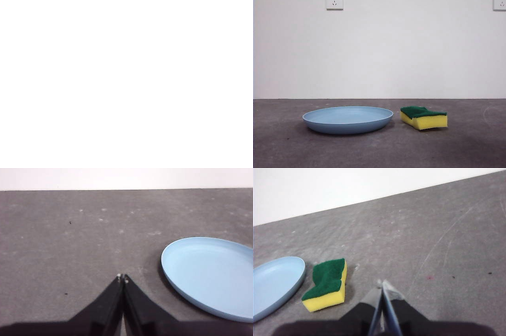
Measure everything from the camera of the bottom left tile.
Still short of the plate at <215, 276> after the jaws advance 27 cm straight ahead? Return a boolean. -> false
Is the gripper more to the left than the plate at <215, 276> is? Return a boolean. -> true
